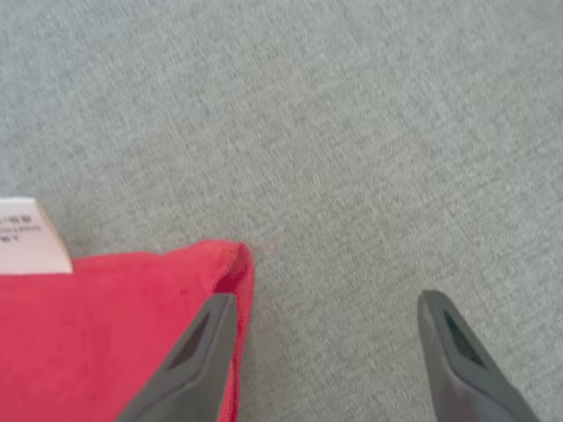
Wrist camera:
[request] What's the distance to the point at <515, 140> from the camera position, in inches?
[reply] Approximately 5.8 inches.
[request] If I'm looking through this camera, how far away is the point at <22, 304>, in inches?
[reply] Approximately 6.2 inches.
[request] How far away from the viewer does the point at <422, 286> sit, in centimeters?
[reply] Approximately 13.6 centimeters.
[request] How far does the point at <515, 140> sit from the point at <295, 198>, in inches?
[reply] Approximately 2.9 inches.
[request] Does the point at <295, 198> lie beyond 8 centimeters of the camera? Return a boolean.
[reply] True
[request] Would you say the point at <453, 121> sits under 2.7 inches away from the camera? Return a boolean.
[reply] False
